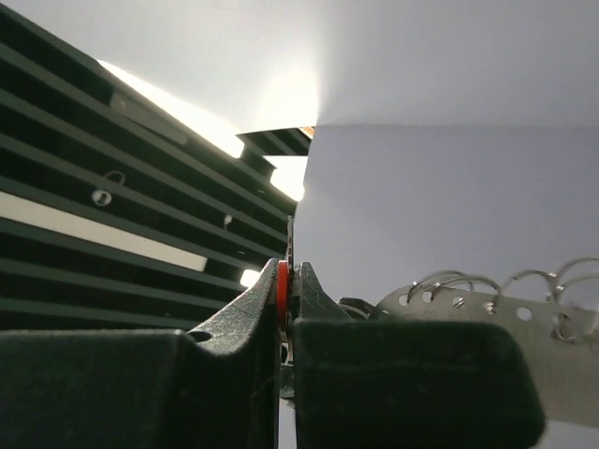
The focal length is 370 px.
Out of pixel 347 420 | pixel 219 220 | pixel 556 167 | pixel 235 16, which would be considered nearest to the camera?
pixel 347 420

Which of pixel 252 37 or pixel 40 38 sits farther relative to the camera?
pixel 40 38

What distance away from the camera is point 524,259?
0.672 meters

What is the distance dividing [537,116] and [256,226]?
9.835 ft

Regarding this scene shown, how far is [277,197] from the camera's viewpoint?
11.612 ft

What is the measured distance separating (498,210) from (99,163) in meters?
2.781

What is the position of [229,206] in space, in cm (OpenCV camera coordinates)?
(-69.8, -14.3, 335.3)

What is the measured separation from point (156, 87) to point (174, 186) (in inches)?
81.25

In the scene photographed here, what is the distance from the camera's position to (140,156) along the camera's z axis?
287.9 cm

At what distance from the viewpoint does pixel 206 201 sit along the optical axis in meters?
3.197

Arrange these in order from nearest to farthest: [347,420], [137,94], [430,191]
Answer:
[347,420] < [430,191] < [137,94]

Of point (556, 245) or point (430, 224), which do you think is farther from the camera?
point (430, 224)

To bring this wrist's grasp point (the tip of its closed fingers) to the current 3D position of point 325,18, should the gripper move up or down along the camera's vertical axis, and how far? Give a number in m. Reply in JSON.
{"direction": "up", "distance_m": 0.338}

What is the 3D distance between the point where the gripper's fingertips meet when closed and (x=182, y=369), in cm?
11.8

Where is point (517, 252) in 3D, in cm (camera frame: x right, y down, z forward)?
(39.3, 5.6, 68.2)

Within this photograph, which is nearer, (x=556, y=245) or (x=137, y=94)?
(x=556, y=245)

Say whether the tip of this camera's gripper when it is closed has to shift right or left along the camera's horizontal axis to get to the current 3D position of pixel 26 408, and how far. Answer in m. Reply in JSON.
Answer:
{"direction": "left", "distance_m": 0.020}

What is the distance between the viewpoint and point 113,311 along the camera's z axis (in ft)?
8.726

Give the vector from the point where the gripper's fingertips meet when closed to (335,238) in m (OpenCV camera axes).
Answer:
(0.074, 0.022, 0.747)

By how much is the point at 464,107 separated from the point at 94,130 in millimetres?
2760

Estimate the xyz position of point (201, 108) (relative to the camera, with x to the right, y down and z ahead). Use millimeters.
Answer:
(-318, -346, 1113)

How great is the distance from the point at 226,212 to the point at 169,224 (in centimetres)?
53.4

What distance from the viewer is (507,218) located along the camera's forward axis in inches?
27.66

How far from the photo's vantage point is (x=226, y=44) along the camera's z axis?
2.381ft

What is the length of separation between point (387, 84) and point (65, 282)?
8.084 ft

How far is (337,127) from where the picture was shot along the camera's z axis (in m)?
0.975

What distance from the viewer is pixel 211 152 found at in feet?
10.476
